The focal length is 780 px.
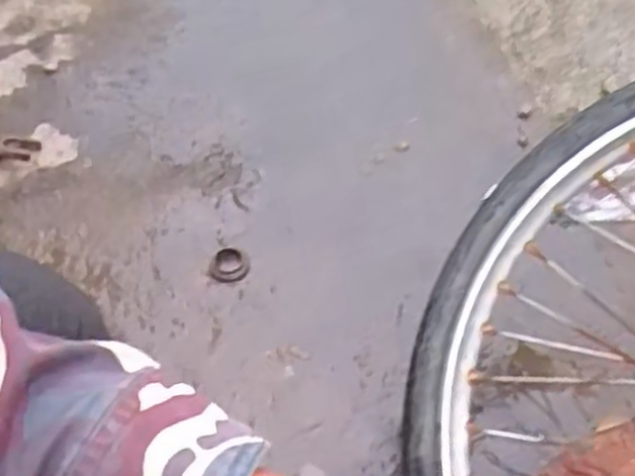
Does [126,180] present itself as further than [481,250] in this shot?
Yes

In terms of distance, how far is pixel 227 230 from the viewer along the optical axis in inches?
32.16

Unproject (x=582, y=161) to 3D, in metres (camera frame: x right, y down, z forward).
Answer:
(0.204, -0.059, 0.591)

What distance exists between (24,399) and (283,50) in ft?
2.574

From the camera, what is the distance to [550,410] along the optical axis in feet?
2.322

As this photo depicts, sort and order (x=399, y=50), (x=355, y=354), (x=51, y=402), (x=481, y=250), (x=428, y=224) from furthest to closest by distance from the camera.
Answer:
(x=399, y=50), (x=428, y=224), (x=355, y=354), (x=481, y=250), (x=51, y=402)

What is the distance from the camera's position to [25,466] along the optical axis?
0.272 metres

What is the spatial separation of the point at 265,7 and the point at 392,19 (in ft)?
0.549

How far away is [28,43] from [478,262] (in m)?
0.654

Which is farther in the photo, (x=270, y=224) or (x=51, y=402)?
(x=270, y=224)

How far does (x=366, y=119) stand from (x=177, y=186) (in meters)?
0.232

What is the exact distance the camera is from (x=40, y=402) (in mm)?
285

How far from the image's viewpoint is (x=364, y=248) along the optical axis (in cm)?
79.2

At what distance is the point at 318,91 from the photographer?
96.3cm

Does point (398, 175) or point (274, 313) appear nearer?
point (274, 313)

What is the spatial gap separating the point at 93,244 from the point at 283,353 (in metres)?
0.233

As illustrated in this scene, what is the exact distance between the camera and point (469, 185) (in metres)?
0.840

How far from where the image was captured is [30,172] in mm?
865

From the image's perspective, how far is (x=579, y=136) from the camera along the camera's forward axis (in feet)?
1.941

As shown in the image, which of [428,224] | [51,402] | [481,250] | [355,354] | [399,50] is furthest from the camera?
[399,50]

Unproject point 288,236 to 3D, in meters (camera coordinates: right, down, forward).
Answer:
(-0.029, -0.001, 0.798)

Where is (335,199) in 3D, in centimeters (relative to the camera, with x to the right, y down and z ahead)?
(1.9, -4.1, 82.9)

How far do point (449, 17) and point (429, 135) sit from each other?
19.3 centimetres
